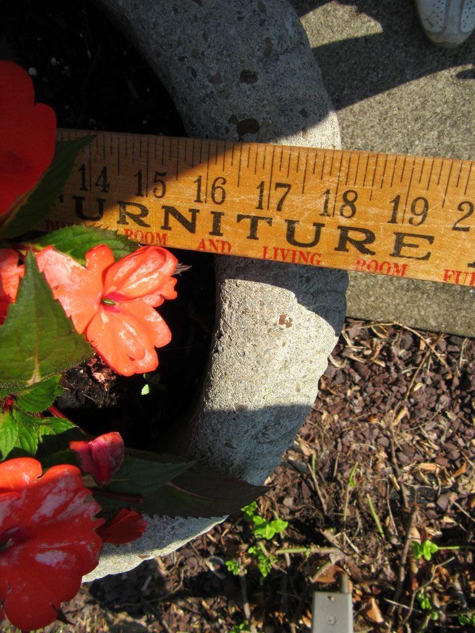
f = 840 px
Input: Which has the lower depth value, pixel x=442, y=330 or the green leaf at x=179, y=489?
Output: green leaf at x=179, y=489
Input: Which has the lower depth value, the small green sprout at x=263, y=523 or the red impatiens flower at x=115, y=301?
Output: red impatiens flower
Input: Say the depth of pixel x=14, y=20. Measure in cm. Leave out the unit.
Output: 40.5
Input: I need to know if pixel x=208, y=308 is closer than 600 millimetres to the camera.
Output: Yes.
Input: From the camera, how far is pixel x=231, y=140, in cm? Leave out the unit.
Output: 36.7
